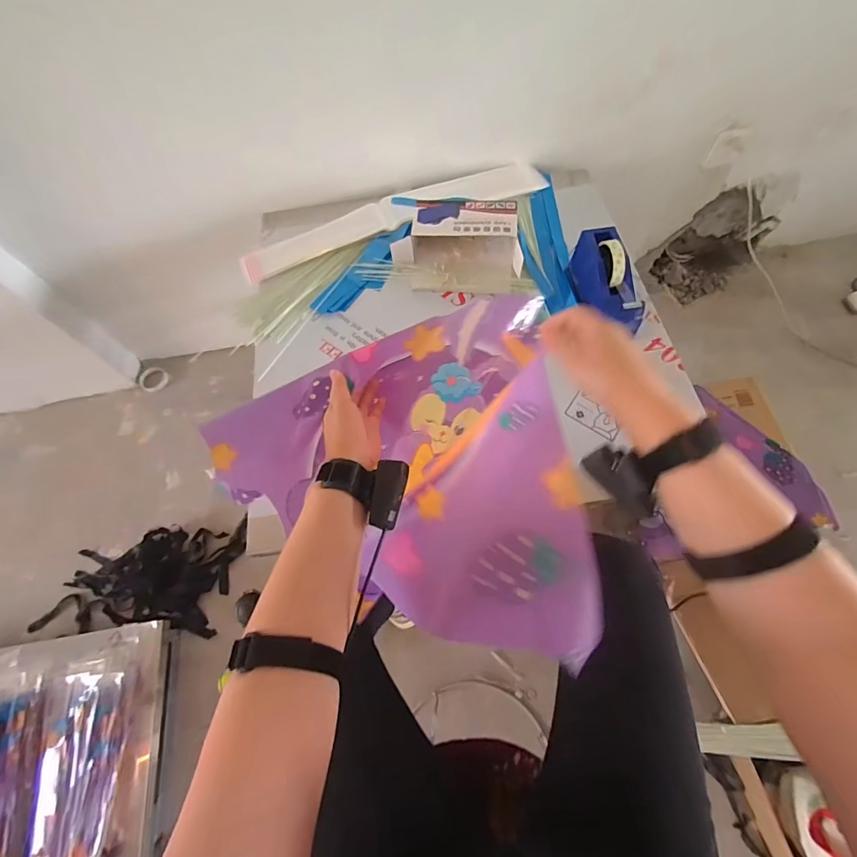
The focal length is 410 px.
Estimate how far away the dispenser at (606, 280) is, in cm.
75.8
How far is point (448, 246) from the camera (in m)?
0.805
